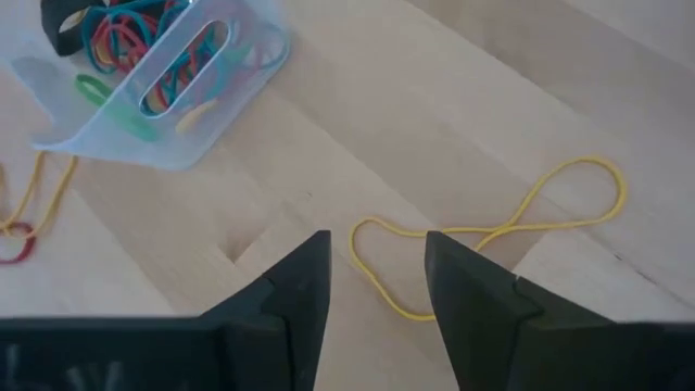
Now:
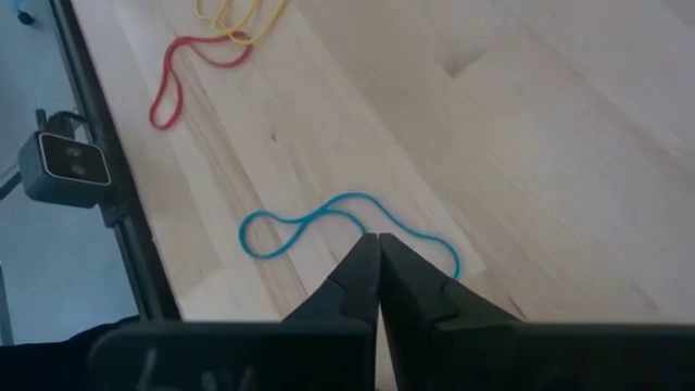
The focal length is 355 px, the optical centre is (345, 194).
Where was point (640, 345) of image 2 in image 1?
on the gripper
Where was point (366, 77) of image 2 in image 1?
[155, 268]
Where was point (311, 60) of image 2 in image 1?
[98, 252]
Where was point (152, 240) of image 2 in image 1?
out of view
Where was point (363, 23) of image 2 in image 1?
[143, 208]
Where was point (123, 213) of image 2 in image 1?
out of view
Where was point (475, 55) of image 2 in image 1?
[248, 238]
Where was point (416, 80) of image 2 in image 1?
[201, 268]
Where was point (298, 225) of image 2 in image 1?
out of view
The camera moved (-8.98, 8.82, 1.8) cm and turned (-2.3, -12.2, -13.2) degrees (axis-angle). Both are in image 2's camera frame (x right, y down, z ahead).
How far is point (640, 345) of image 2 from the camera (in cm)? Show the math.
Match in image 1: it moves with the camera, so can't triangulate
Estimated depth: about 3.4 cm
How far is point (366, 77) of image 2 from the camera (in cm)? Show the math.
Match in image 1: (155, 268)
Lens distortion: small
With the camera's turn undone = (155, 268) rotated by (2.3, 12.2, 13.2) degrees = (235, 215)
Shift in y = 215 - 77 = 138 px
Pixels from centre = 215 - 194 = 21 px
Depth = (focal length * move down - pixels from centre * move ahead) / shift = (355 * 8.82 - 21 * 1.8) / 138 = (3131.1 - 37.8) / 138 = 3093.3 / 138 = 22.4 cm
